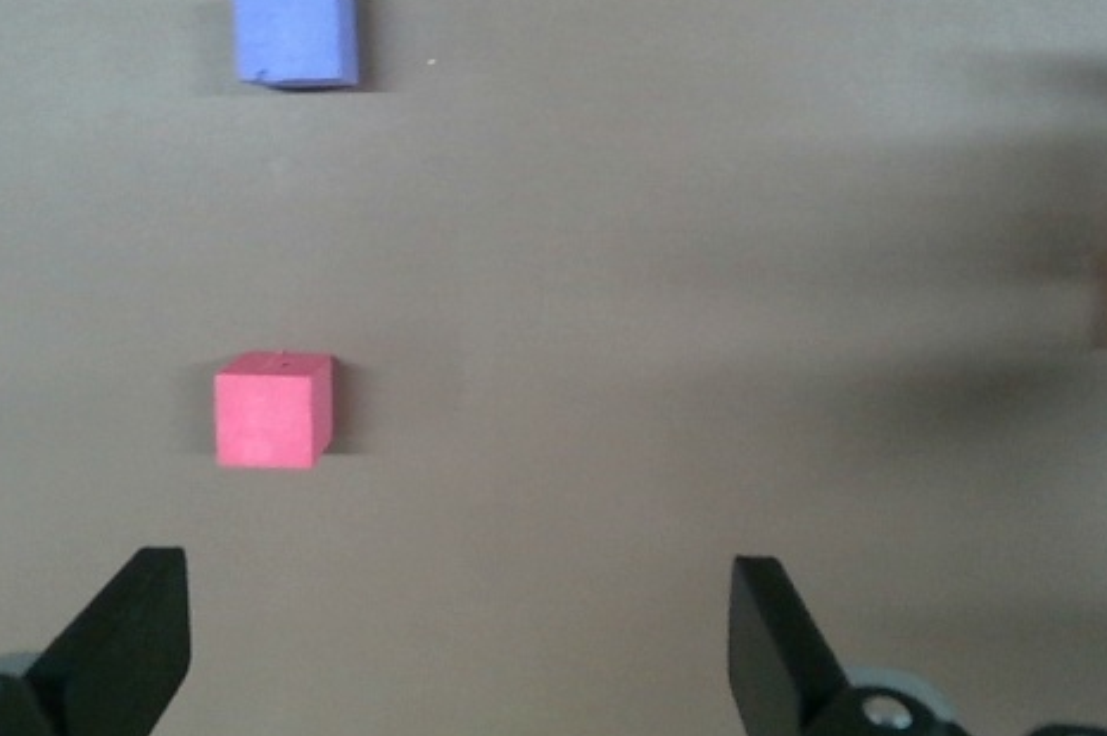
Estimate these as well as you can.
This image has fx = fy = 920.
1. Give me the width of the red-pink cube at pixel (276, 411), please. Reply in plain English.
Something like 8 centimeters.
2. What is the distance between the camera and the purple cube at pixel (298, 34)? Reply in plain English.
It's about 54 centimeters away.
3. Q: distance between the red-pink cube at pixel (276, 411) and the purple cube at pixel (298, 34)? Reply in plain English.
Roughly 23 centimeters in a straight line.
